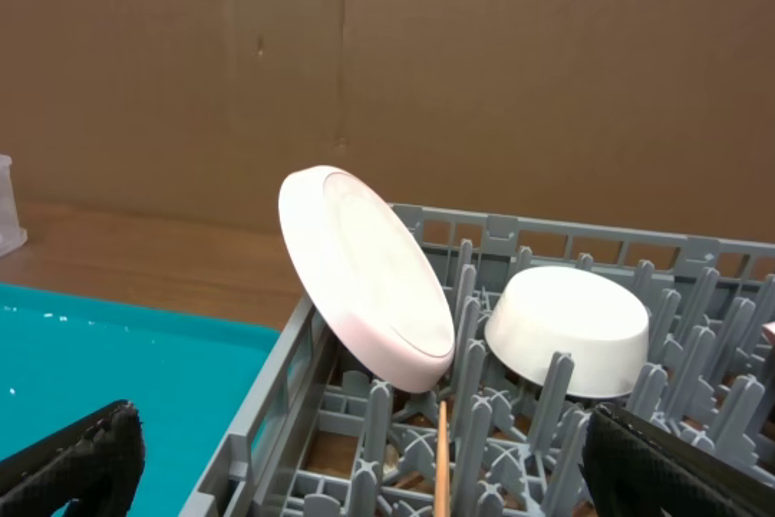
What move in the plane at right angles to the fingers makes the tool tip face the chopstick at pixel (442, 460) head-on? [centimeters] About 4.7 centimetres to the right and 15.3 centimetres down.
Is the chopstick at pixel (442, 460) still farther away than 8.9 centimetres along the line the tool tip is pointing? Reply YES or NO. YES
